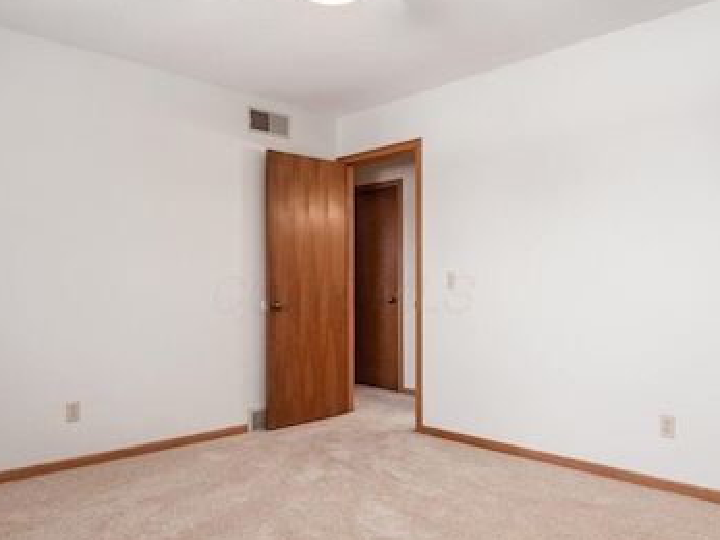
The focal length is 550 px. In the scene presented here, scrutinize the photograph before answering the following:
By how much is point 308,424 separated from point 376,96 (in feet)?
8.38

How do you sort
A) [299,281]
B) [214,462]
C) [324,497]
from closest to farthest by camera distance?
[324,497], [214,462], [299,281]

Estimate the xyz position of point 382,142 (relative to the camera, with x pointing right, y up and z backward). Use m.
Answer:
(0.17, 1.00, -4.40)

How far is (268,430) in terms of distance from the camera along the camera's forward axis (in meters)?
4.01

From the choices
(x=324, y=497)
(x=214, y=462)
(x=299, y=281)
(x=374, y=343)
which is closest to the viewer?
(x=324, y=497)

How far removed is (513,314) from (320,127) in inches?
88.2

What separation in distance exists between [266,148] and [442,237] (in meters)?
1.51

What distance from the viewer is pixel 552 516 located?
2.54 metres

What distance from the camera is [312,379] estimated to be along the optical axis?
4.27 metres

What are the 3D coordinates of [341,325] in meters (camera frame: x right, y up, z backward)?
(-0.16, -0.46, -4.47)

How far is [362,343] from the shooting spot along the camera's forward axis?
5966mm

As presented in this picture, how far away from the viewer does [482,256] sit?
374cm

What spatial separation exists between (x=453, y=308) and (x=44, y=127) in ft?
9.22

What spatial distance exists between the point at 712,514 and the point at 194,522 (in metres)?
2.40

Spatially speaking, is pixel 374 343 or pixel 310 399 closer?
pixel 310 399

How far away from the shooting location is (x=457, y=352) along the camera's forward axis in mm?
3861

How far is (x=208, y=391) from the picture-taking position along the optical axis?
382cm

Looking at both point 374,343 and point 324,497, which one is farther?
point 374,343

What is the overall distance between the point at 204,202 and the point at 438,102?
1816 mm

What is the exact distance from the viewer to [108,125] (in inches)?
134

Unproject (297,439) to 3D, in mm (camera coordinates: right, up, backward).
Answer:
(-439, -1187, -3781)

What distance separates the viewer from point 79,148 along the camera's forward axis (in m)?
3.27

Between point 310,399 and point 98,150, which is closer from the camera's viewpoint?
point 98,150
